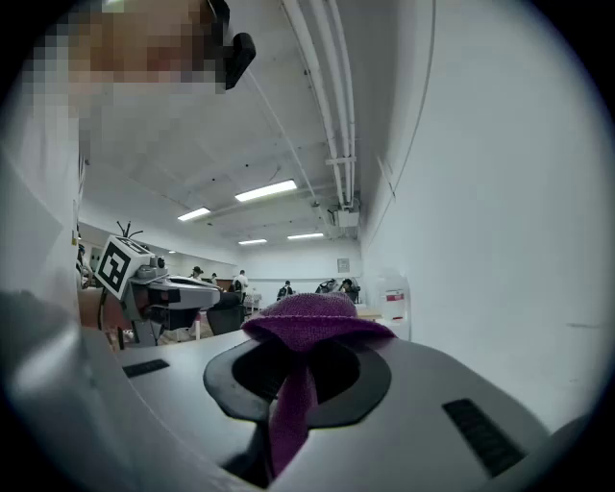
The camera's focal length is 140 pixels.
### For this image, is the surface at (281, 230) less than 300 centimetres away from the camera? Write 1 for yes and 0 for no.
0

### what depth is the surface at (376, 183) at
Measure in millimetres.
Approximately 2058 millimetres.

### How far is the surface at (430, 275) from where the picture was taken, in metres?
About 0.813 metres.

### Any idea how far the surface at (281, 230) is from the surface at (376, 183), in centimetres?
392.7 centimetres

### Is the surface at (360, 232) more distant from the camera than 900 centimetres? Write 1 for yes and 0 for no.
0

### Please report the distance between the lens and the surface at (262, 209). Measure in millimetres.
Close to 4181 millimetres.

